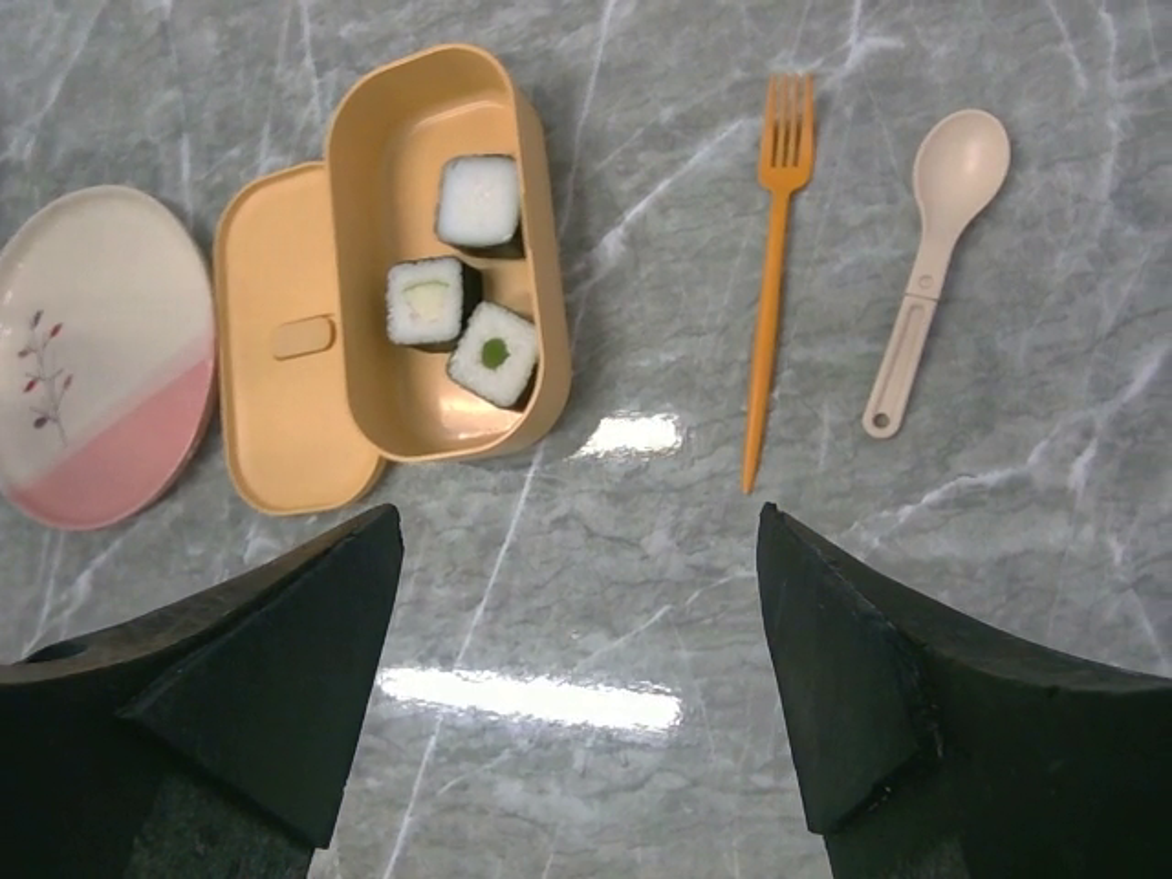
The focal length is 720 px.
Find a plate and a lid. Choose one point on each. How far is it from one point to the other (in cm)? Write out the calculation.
Plate: at (107, 325), depth ~ 43.5 cm
Lid: at (299, 453), depth ~ 38.3 cm
Gap in the image plane ~ 16.0 cm
Depth gap = 43.5 - 38.3 = 5.2 cm
Distance = sqrt(gap in the image plane**2 + depth gap**2) = sqrt(16.0**2 + 5.2**2) = 16.8 cm
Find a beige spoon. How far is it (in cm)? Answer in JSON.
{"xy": [962, 160], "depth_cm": 28.3}
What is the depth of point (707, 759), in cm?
31.0
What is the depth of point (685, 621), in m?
0.32
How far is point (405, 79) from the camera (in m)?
0.34
